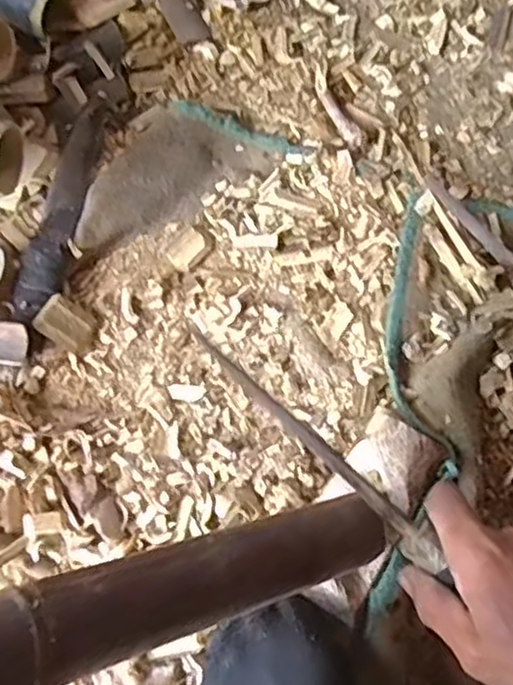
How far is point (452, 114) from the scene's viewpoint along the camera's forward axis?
0.69m

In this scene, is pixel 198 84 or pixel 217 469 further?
pixel 198 84

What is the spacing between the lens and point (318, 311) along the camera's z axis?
2.047 feet

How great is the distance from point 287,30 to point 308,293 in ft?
0.95

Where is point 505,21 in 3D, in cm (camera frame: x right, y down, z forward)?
(26.3, -33.9, 71.1)

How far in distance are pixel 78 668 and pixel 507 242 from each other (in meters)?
0.50

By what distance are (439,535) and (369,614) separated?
0.507 feet

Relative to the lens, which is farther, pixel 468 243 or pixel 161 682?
pixel 468 243

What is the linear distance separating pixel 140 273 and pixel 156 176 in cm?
9.4

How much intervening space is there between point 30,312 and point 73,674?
33.8 centimetres

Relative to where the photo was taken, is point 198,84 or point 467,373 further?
point 198,84

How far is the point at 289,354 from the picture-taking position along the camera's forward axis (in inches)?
24.31

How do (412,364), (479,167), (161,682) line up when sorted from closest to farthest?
1. (161,682)
2. (412,364)
3. (479,167)

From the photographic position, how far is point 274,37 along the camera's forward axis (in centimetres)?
70.8

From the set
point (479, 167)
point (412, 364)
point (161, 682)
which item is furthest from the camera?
point (479, 167)

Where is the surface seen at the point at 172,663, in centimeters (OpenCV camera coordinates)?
(-6.3, 24.4, 54.2)

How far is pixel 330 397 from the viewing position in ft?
1.98

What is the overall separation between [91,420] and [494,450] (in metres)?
0.34

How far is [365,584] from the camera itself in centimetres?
51.6

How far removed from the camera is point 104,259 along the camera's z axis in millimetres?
647

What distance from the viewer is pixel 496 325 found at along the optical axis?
0.61 metres

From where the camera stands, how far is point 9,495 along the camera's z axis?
0.58 metres

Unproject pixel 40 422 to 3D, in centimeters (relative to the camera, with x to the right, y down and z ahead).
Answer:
(-18.1, 6.7, 59.9)
